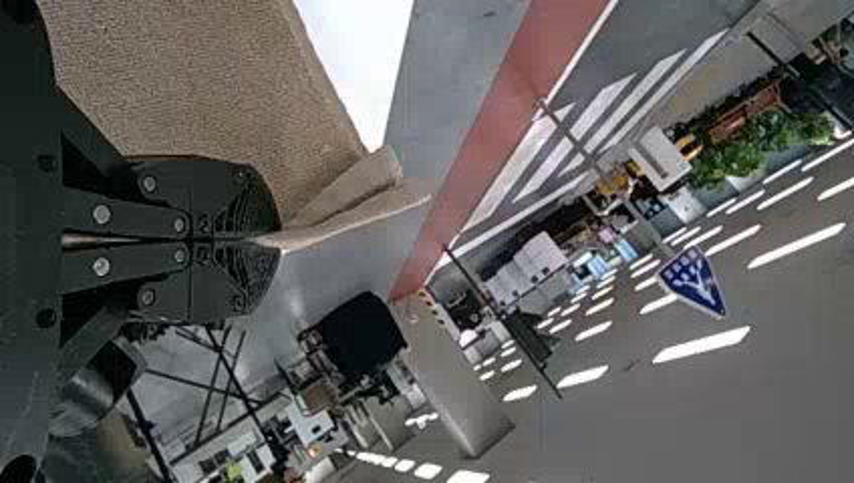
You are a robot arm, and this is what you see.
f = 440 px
The camera is separated from the blue sign by 10 feet.
